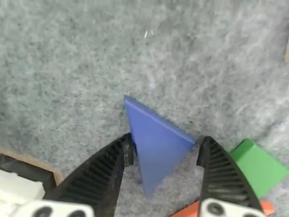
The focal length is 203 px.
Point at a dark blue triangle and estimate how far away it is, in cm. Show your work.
Position in the image: (156, 140)
Opposite edges: (134, 145), (188, 133)
Apparent size = √((188 − 134)² + (145 − 133)²) = 55 px
True size ≈ 3.1 cm
Depth = focal length × true size / apparent size = 203 × 3.1 / 55 = 11.4 cm
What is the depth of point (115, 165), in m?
0.098
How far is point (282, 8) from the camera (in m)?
0.093
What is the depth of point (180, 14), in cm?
9.2
